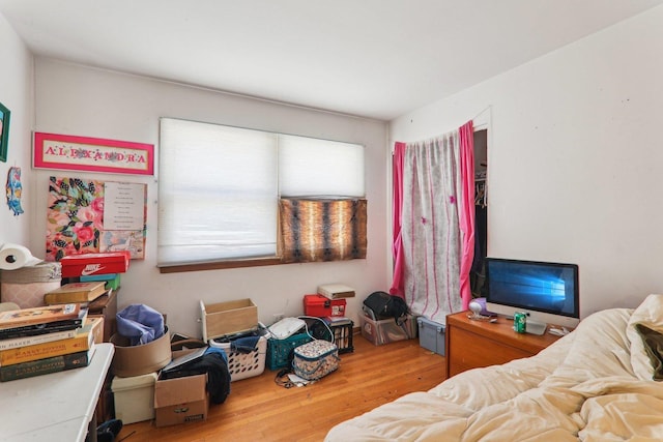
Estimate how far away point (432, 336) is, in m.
2.947
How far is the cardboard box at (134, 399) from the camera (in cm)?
194.8
